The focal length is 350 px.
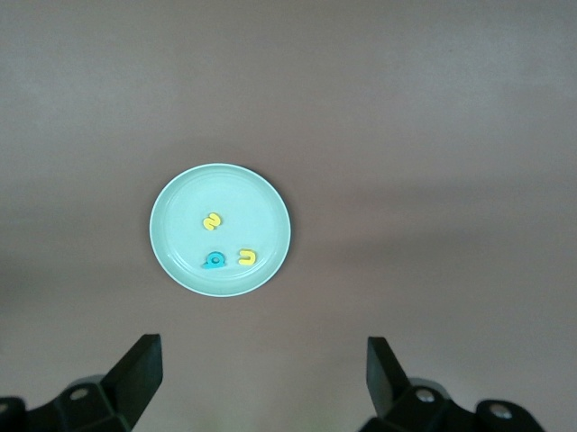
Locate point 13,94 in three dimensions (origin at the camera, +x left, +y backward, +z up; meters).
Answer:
(0.364, -0.455, 0.163)

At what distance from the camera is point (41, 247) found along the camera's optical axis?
0.508 meters

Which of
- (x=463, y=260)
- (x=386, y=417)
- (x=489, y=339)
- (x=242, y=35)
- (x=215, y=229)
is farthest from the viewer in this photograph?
(x=489, y=339)

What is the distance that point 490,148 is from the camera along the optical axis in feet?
1.701

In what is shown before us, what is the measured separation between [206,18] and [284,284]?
1.286 ft

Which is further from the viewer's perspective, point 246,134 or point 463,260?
point 463,260

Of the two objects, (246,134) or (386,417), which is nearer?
(386,417)

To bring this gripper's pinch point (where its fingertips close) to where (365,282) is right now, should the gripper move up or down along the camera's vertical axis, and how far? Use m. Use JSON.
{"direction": "down", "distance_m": 0.044}

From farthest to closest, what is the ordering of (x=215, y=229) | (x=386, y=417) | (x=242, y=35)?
(x=215, y=229) > (x=242, y=35) > (x=386, y=417)

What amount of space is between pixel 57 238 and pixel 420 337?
0.595 meters

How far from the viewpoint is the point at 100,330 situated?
1.800ft

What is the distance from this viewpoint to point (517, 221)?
0.550 meters

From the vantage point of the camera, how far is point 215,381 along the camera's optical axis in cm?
58.6

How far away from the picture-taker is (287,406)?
608 mm

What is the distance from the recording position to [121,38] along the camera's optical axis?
448 mm

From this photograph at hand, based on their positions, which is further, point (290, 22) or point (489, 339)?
point (489, 339)

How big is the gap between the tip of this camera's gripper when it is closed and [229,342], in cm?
44.0

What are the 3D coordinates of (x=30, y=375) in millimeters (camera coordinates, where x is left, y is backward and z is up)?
(421, -559, -257)

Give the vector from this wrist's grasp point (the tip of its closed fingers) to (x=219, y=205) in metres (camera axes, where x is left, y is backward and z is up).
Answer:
(0.093, -0.345, 0.077)

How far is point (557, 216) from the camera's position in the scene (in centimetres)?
55.3

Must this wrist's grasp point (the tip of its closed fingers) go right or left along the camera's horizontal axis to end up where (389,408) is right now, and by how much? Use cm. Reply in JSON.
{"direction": "right", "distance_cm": 4.2}

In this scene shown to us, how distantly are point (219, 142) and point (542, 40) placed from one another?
47.5 centimetres

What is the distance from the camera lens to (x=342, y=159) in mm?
507

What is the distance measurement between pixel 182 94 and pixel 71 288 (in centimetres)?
33.9

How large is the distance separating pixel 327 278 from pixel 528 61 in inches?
16.87

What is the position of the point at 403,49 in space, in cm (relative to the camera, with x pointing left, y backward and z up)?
(-15.5, -47.5, 23.0)

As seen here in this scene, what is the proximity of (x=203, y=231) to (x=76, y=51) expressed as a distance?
0.944 feet
